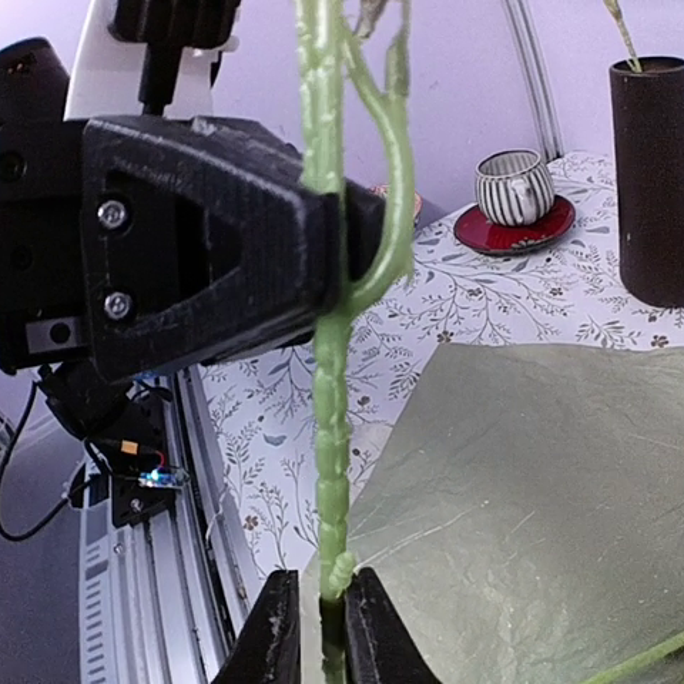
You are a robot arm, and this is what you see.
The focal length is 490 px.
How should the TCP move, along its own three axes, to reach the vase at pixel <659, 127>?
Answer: 26.0 cm right, then 11.4 cm up, then 25.5 cm forward
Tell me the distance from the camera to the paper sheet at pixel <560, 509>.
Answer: 26.9 cm
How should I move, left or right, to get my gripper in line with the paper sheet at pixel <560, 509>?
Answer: right
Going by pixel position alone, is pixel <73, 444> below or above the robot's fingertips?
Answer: above
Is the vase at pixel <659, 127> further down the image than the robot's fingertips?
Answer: no
